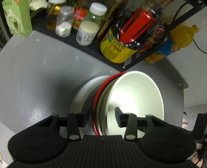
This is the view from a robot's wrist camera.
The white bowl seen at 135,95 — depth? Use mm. 209 millimeters.
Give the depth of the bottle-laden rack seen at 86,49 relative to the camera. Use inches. 10.6 inches.
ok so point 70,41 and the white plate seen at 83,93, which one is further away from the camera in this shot Point 70,41.
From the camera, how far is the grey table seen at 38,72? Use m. 0.213 meters.
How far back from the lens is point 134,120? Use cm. 8.6 centimeters.
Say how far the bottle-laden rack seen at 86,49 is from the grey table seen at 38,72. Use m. 0.152 meters.
